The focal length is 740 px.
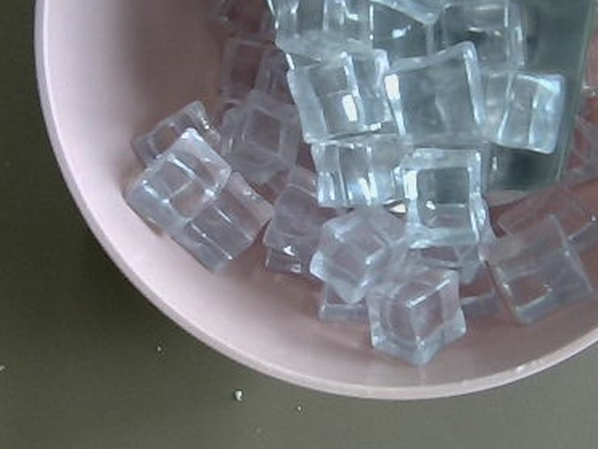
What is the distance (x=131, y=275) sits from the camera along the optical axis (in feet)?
0.68

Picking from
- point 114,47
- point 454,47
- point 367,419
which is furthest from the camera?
point 367,419

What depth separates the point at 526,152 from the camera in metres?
0.22

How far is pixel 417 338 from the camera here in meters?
0.22

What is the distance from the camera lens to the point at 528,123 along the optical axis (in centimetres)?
21.2

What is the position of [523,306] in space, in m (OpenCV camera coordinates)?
(0.068, 0.025, 0.225)

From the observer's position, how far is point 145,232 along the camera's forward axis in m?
0.23

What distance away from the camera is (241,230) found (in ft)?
0.79

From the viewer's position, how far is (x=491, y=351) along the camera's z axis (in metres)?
0.22

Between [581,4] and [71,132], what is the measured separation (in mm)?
147

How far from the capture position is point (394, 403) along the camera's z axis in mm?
305

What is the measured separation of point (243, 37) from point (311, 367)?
0.415 feet

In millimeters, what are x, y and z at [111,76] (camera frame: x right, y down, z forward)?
(-60, -47, 238)

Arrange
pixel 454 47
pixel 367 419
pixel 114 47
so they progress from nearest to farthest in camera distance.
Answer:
1. pixel 454 47
2. pixel 114 47
3. pixel 367 419

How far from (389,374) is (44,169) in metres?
0.17

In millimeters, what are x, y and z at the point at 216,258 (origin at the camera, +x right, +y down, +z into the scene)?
(-27, 11, 243)

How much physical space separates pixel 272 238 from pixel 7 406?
0.14 m

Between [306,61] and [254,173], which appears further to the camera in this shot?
[254,173]

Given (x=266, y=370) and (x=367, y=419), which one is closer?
(x=266, y=370)

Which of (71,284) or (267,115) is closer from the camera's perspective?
(267,115)

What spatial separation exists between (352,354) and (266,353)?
0.099 feet

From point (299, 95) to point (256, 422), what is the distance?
0.487 ft

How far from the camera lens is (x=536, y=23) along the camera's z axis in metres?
0.21
